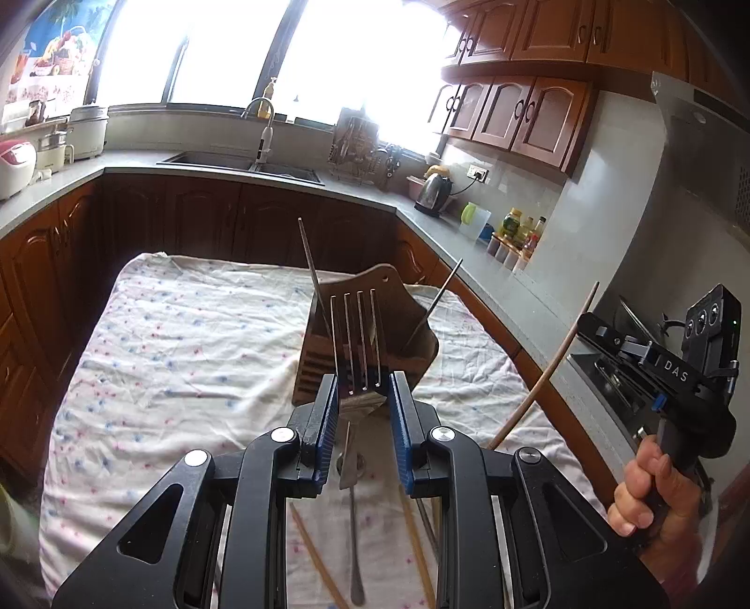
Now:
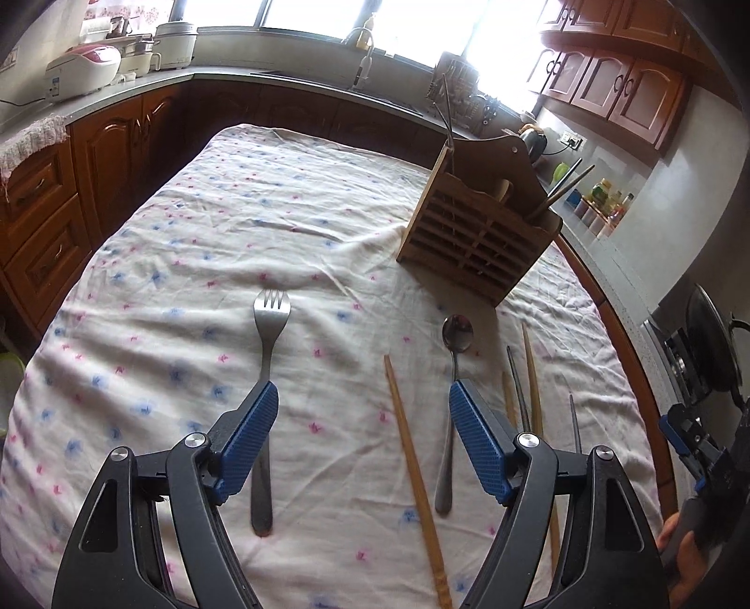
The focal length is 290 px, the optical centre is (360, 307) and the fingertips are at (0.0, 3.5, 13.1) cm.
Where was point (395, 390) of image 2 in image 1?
[301, 527]
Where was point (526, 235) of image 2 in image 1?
[404, 368]
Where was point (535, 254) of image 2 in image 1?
[419, 377]
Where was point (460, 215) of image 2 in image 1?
[335, 367]
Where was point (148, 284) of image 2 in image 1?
[102, 470]
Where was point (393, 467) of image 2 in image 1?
[312, 581]
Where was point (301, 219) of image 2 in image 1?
[203, 380]
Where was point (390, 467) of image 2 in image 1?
[309, 581]
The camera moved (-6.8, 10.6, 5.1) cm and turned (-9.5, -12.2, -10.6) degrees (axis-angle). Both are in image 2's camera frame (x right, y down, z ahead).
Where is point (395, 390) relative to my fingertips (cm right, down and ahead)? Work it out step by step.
In image 1: (301, 527)
Lens distortion: too large to triangulate
Depth ≈ 21.3 cm
Right of the camera ≈ 2.6 cm
Down from the camera ≈ 6.3 cm
Offset = (right, down, depth) − fingertips = (2.6, 6.3, 21.3) − (0.0, 3.5, 13.1) = (2.6, 2.8, 8.2) cm
Between the fingers? no
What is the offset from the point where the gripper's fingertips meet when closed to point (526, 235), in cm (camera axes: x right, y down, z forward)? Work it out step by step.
In image 1: (404, 368)
Lens distortion: too large to triangulate
Depth ≈ 26.4 cm
Right of the camera ≈ 17.6 cm
Down from the camera ≈ -7.6 cm
Offset = (right, down, depth) − fingertips = (17.6, -7.6, 26.4) − (0.0, 3.5, 13.1) = (17.6, -11.1, 13.3) cm
Between the fingers? no
